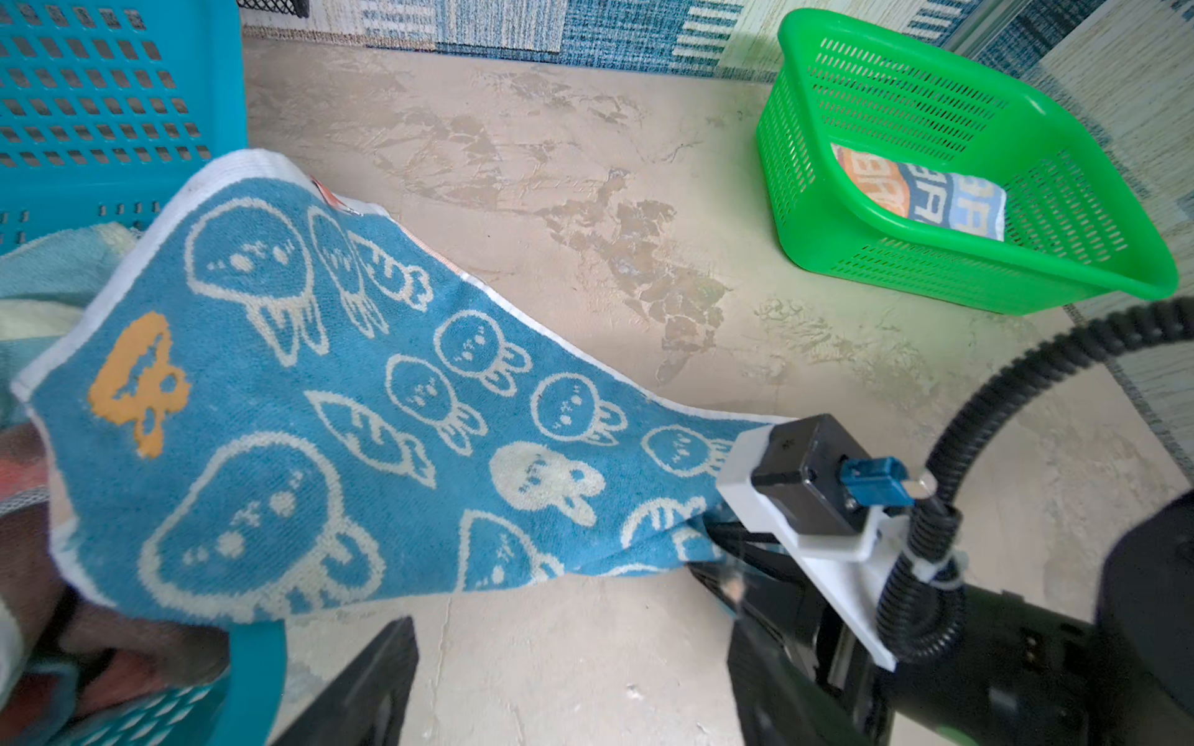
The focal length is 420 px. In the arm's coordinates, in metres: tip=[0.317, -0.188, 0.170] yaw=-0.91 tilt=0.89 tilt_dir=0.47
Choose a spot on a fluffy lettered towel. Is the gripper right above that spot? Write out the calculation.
Fluffy lettered towel: pixel (213, 431)
Going straight down, the gripper lands at: (510, 572)
Offset right in the picture ≈ -0.111 m
Offset up in the picture ≈ 0.046 m
Picture right, in the arm's axes = (cos(yaw), sin(yaw)) = (cos(-0.91), sin(-0.91)) = (0.614, -0.790)
Picture up, in the arm's axes = (-sin(yaw), cos(yaw)) = (0.790, 0.614)
Move = offset right * picture right + offset up * picture up = -0.111 * (0.614, -0.790) + 0.046 * (0.790, 0.614) = (-0.032, 0.116) m
Target = tip + move = (0.317, -0.188) + (-0.032, 0.116) = (0.285, -0.072) m
Length of the move = sqrt((-0.032)^2 + 0.116^2) = 0.120 m
Lined up (within 0.02 m)? 0.120 >= 0.02, so no
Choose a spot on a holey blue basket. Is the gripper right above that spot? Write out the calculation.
Holey blue basket: pixel (122, 76)
Going straight down, the gripper lands at: (510, 572)
Offset right in the picture ≈ -0.237 m
Offset up in the picture ≈ 0.245 m
Picture right, in the arm's axes = (cos(yaw), sin(yaw)) = (cos(-0.91), sin(-0.91)) = (0.614, -0.790)
Picture up, in the arm's axes = (-sin(yaw), cos(yaw)) = (0.790, 0.614)
Move = offset right * picture right + offset up * picture up = -0.237 * (0.614, -0.790) + 0.245 * (0.790, 0.614) = (0.048, 0.338) m
Target = tip + move = (0.317, -0.188) + (0.048, 0.338) = (0.365, 0.150) m
Length of the move = sqrt(0.048^2 + 0.338^2) = 0.341 m
Lined up (within 0.02 m)? 0.341 >= 0.02, so no
